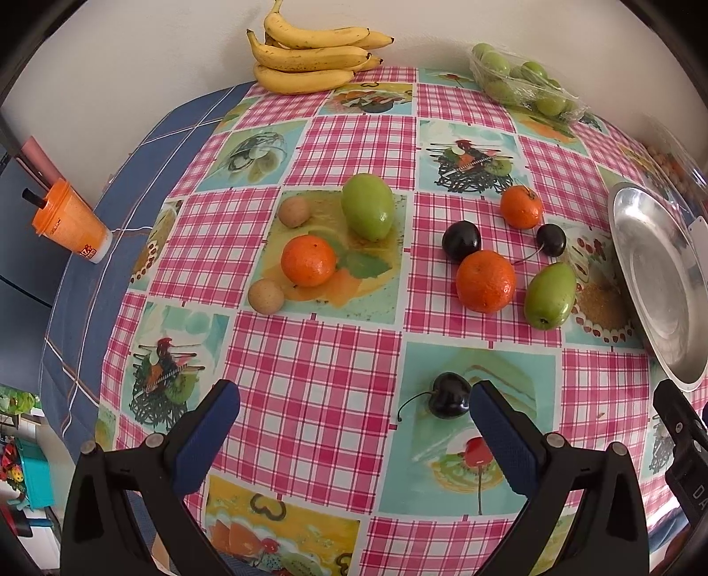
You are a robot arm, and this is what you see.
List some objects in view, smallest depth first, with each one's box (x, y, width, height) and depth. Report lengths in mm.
- green fruit: [524, 262, 52, 68]; 139 mm
- green fruit: [164, 372, 34, 33]; 178 mm
- green fruit: [341, 173, 53, 68]; 181 mm
- green fruit: [484, 158, 29, 19]; 219 mm
- yellow banana: [254, 63, 100, 31]; 300 mm

